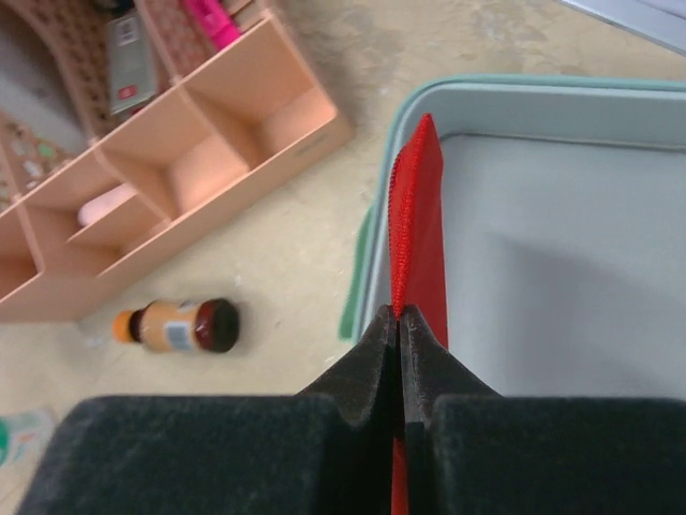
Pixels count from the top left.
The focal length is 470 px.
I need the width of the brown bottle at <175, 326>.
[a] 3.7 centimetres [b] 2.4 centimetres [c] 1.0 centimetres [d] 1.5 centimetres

[a]

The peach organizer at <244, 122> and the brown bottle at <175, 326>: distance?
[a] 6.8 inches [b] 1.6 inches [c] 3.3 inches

[a]

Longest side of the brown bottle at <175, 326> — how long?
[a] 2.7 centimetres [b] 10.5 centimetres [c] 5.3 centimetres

[b]

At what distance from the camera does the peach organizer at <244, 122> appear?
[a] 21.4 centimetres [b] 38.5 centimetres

[b]

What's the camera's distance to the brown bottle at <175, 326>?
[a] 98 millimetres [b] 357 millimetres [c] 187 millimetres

[b]

